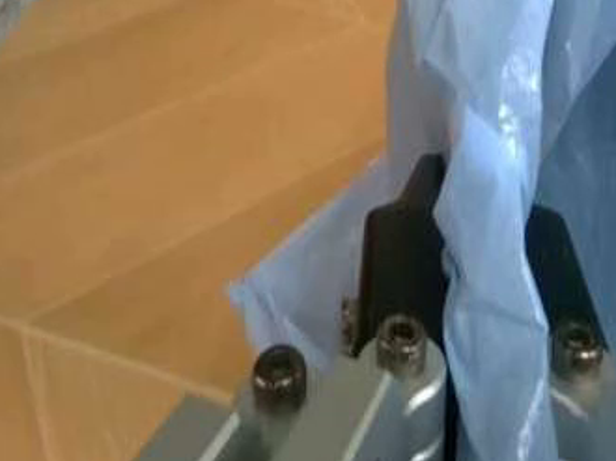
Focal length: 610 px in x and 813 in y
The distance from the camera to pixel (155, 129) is 67 cm.
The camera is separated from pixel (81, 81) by 71 cm.
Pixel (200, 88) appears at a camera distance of 70 cm.
